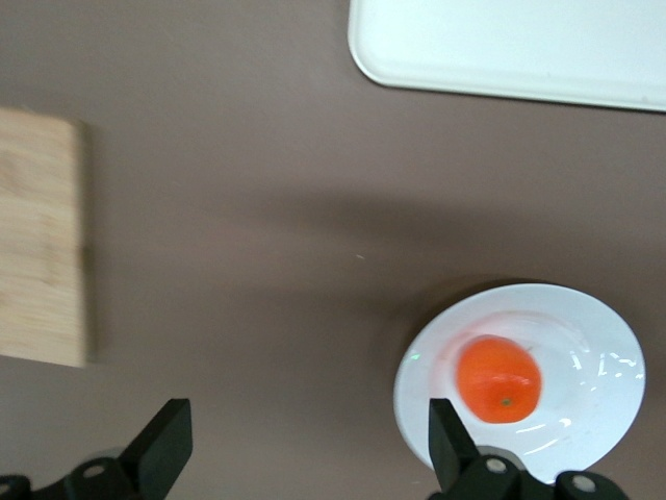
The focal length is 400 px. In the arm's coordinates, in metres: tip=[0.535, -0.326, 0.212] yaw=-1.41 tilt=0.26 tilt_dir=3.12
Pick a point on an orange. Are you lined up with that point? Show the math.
Orange: at (497, 375)
Where the gripper would land: (335, 243)
Error right in the picture ≈ 0.142 m
Error up in the picture ≈ -0.105 m
Picture right, in the arm's axes = (cos(yaw), sin(yaw)) = (cos(-1.41), sin(-1.41)) = (0.160, -0.987)
Picture up, in the arm's axes = (-sin(yaw), cos(yaw)) = (0.987, 0.160)
Move = error right × picture right + error up × picture up = 0.142 × (0.160, -0.987) + (-0.105) × (0.987, 0.160) = (-0.081, -0.157) m
Target = tip + move = (0.535, -0.326) + (-0.081, -0.157) = (0.454, -0.483) m
Distance to move = √((-0.081)² + (-0.157)²) = 0.177 m
Lined up (within 0.02 m)? 0.177 ≥ 0.02, so no
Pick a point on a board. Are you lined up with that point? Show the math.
Board: at (43, 276)
Where the gripper would land: (335, 243)
Error right in the picture ≈ -0.273 m
Error up in the picture ≈ -0.027 m
Picture right, in the arm's axes = (cos(yaw), sin(yaw)) = (cos(-1.41), sin(-1.41)) = (0.160, -0.987)
Picture up, in the arm's axes = (-sin(yaw), cos(yaw)) = (0.987, 0.160)
Move = error right × picture right + error up × picture up = -0.273 × (0.160, -0.987) + (-0.027) × (0.987, 0.160) = (-0.070, 0.265) m
Target = tip + move = (0.535, -0.326) + (-0.070, 0.265) = (0.465, -0.061) m
Distance to move = √((-0.070)² + 0.265²) = 0.274 m
Lined up (within 0.02 m)? 0.274 ≥ 0.02, so no
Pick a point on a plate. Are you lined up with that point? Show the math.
Plate: at (584, 348)
Where the gripper would land: (335, 243)
Error right in the picture ≈ 0.231 m
Error up in the picture ≈ -0.097 m
Picture right, in the arm's axes = (cos(yaw), sin(yaw)) = (cos(-1.41), sin(-1.41)) = (0.160, -0.987)
Picture up, in the arm's axes = (-sin(yaw), cos(yaw)) = (0.987, 0.160)
Move = error right × picture right + error up × picture up = 0.231 × (0.160, -0.987) + (-0.097) × (0.987, 0.160) = (-0.059, -0.244) m
Target = tip + move = (0.535, -0.326) + (-0.059, -0.244) = (0.476, -0.570) m
Distance to move = √((-0.059)² + (-0.244)²) = 0.251 m
Lined up (within 0.02 m)? 0.251 ≥ 0.02, so no
